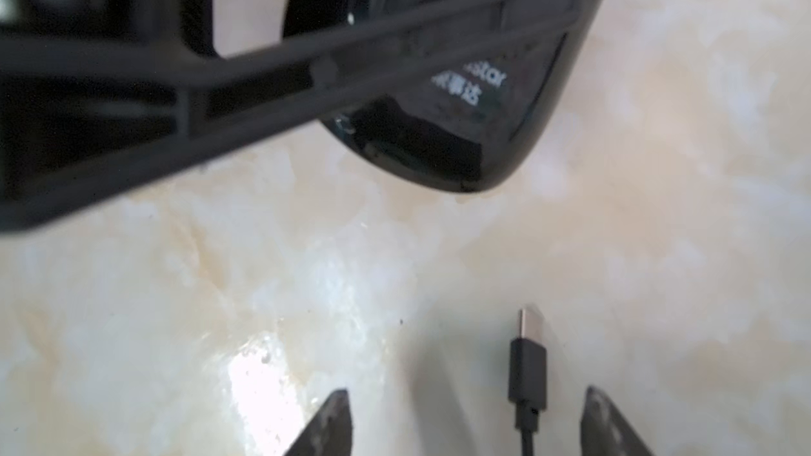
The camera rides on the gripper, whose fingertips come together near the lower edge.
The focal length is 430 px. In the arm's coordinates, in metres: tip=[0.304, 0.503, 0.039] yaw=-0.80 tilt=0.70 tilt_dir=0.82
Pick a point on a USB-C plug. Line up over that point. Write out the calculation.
USB-C plug: at (528, 373)
Going straight down, the gripper lands at: (471, 397)
Error right in the image ≈ 0.015 m
Error up in the image ≈ 0.007 m
Image right, in the arm's axes = (cos(yaw), sin(yaw)) = (cos(-0.80), sin(-0.80)) = (0.697, -0.717)
Image up, in the arm's axes = (-sin(yaw), cos(yaw)) = (0.717, 0.697)
Move = error right · image right + error up · image up = 0.015 · (0.697, -0.717) + 0.007 · (0.717, 0.697) = (0.015, -0.006) m
New position = tip + move = (0.304, 0.503) + (0.015, -0.006) = (0.319, 0.497) m
Distance to move = √(0.015² + (-0.006)²) = 0.016 m
Lined up before moving (within 0.02 m)? 0.016 < 0.02, so yes
